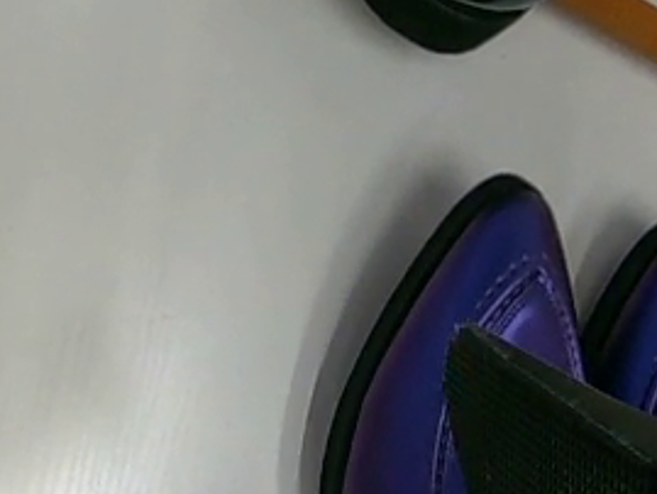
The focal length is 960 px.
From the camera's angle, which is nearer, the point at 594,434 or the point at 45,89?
the point at 594,434

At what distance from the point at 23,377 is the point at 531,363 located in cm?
27.7

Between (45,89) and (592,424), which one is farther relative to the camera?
(45,89)

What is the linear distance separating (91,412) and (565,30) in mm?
274

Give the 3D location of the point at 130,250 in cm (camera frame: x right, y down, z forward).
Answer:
(-8.1, 0.1, 38.4)

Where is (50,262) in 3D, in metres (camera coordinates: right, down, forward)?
(-0.111, 0.006, 0.373)

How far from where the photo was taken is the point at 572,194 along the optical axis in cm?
45.3

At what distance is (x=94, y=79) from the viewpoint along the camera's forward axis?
385mm

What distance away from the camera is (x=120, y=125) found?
1.269ft

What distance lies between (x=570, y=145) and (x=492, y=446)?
0.338 meters

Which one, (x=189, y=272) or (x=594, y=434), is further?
(x=189, y=272)

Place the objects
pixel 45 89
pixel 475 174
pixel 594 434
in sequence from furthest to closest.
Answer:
1. pixel 475 174
2. pixel 45 89
3. pixel 594 434

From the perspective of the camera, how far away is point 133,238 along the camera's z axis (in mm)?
385

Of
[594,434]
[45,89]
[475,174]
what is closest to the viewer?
[594,434]

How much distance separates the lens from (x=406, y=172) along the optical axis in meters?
0.427

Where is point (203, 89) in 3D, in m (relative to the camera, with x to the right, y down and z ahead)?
(-0.053, -0.066, 0.400)

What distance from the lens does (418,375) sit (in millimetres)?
373

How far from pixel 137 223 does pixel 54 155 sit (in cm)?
4.4

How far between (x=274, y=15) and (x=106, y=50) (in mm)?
75

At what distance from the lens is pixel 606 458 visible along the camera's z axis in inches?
4.07

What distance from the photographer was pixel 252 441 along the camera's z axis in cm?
39.5

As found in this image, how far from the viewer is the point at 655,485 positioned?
95mm

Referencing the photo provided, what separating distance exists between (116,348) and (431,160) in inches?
6.29
